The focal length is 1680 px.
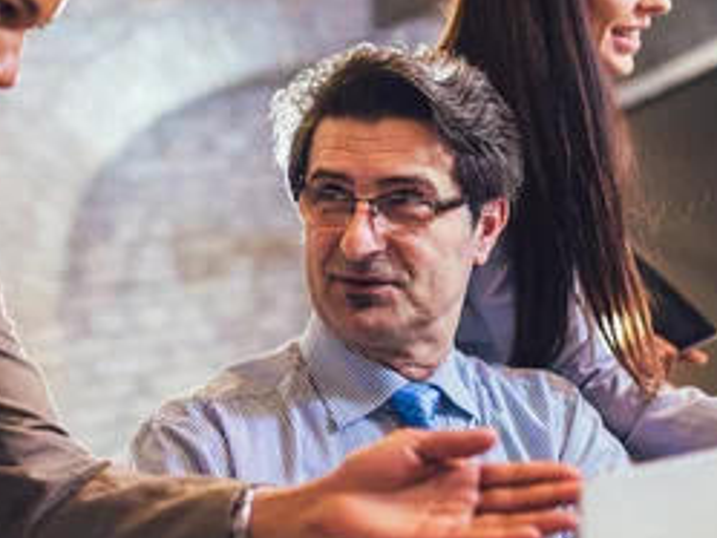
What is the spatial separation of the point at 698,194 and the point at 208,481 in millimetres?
4271

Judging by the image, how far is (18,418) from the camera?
4.67ft

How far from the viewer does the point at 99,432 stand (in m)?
6.23

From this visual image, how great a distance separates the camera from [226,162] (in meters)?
6.74

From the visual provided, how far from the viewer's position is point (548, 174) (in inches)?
80.6

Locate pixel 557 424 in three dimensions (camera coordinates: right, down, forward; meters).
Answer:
(0.22, 0.17, 1.87)

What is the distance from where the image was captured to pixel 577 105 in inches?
80.7

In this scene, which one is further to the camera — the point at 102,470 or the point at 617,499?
the point at 102,470

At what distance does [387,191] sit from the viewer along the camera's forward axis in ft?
6.00

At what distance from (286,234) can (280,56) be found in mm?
751

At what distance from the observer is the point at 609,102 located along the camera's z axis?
2.09 metres

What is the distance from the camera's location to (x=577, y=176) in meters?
2.04

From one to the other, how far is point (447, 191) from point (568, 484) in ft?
2.29

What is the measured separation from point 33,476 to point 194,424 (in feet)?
0.95

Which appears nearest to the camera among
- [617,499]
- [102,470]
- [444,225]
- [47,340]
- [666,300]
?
[617,499]

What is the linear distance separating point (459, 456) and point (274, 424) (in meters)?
0.55

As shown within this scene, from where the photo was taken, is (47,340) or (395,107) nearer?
(395,107)

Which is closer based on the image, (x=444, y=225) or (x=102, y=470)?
(x=102, y=470)

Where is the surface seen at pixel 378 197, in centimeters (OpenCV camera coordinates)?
(2, -8, 182)

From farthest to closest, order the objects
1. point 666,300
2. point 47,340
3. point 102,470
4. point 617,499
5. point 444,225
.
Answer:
point 47,340 > point 666,300 > point 444,225 > point 102,470 > point 617,499

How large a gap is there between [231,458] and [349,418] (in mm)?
137

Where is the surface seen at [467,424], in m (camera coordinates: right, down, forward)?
(0.12, 0.16, 1.78)

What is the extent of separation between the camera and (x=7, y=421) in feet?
4.65
